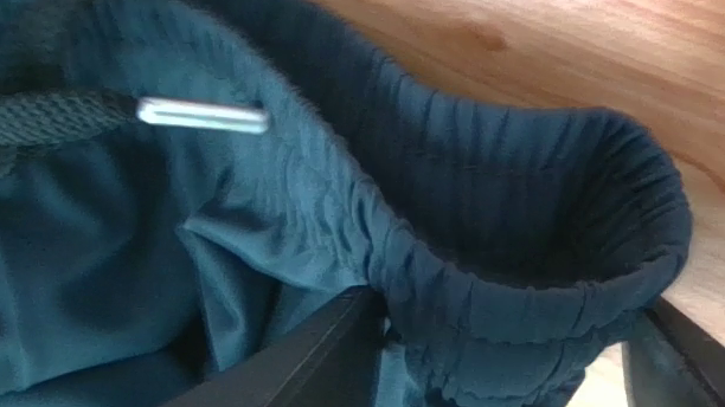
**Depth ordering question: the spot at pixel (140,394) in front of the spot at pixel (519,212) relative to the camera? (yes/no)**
No.

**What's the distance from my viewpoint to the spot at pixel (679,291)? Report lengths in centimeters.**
15

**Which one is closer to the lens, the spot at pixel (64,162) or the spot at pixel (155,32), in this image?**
spot at pixel (155,32)

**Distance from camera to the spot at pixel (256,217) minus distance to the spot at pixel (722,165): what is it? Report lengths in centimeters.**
5

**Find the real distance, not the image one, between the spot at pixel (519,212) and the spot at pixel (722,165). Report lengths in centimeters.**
4

